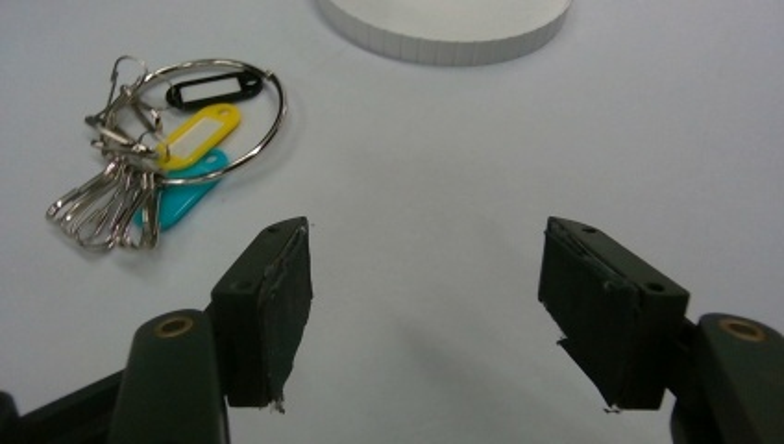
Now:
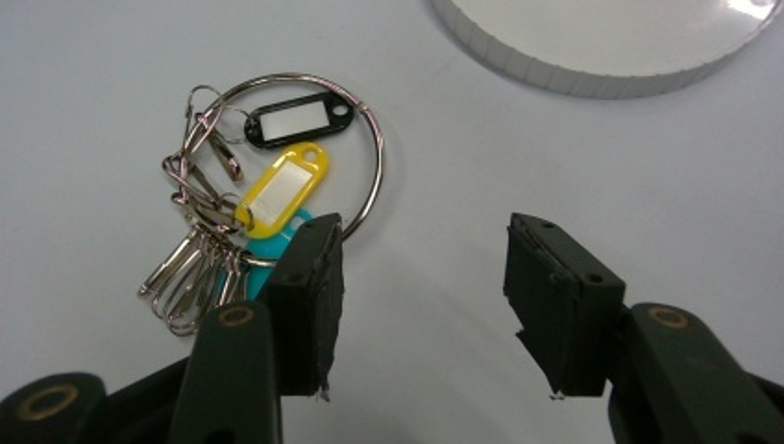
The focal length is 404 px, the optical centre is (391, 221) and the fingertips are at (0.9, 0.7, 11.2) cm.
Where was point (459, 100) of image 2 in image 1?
[350, 73]
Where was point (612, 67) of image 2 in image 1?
[459, 35]
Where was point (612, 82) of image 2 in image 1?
[463, 48]
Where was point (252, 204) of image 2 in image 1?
[170, 146]
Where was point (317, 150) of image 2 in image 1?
[230, 109]
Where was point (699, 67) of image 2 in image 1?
[526, 34]
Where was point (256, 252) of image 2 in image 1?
[170, 176]
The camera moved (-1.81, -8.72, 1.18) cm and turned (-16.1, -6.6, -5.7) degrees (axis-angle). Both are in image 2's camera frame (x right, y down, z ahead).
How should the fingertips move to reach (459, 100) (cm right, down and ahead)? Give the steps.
In image 1: (350, 73)
Lens distortion: small
Without the rotation = (350, 73) rotated by (16.1, 6.6, 5.7) degrees = (418, -76)
Disparity in y = -76 - 100 = -176 px
Pixels from centre = -76 - 221 = -297 px
Depth = (focal length * move down - pixels from centre * move ahead) / disparity = (404 * (-8.72) - (-297) * 1.18) / (-176) = (-3522.88 - (-350.46)) / (-176) = -3172.42 / (-176) = 18.0 cm
Right of the camera = (x - centre x) * depth / focal length = (459 - 391) * 18.0 / 404 = 3.0 cm
Down from the camera = (y - centre y) * depth / focal length = (100 - 221) * 18.0 / 404 = -5.4 cm
Offset = (right, down, depth) - fingertips = (3.0, -5.4, 18.0) - (0.9, 0.7, 11.2) = (2.1, -6.1, 6.8) cm
Between the fingers? no
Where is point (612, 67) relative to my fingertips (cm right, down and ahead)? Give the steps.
In image 1: (459, 35)
Lens distortion: small
Without the rotation = (459, 35) rotated by (16.1, 6.6, 5.7) degrees = (557, -125)
Disparity in y = -125 - 67 = -192 px
Pixels from centre = -125 - 221 = -346 px
Depth = (focal length * move down - pixels from centre * move ahead) / disparity = (404 * (-8.72) - (-346) * 1.18) / (-192) = (-3522.88 - (-408.28)) / (-192) = -3114.6 / (-192) = 16.2 cm
Right of the camera = (x - centre x) * depth / focal length = (612 - 391) * 16.2 / 404 = 8.9 cm
Down from the camera = (y - centre y) * depth / focal length = (67 - 221) * 16.2 / 404 = -6.2 cm
Offset = (right, down, depth) - fingertips = (8.9, -6.2, 16.2) - (0.9, 0.7, 11.2) = (8.0, -6.9, 5.0) cm
Between the fingers? no
